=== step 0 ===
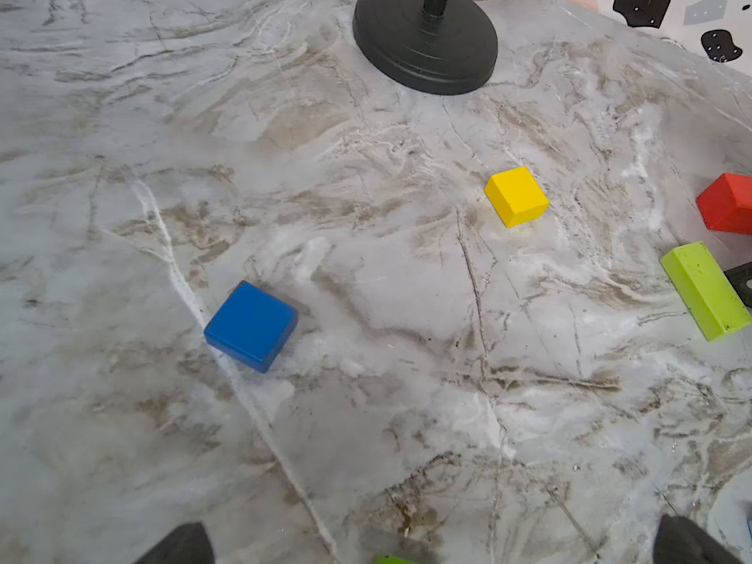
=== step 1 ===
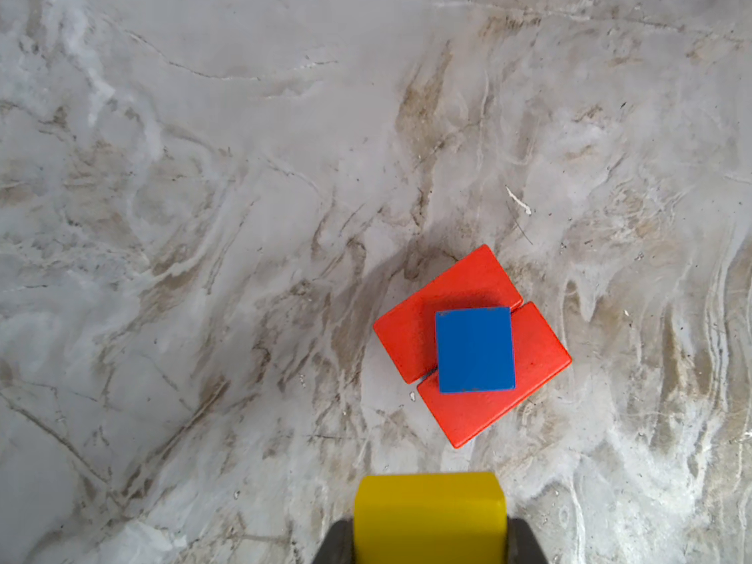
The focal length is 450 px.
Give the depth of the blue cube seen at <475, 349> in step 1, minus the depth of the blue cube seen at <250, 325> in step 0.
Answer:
-3.5 centimetres.
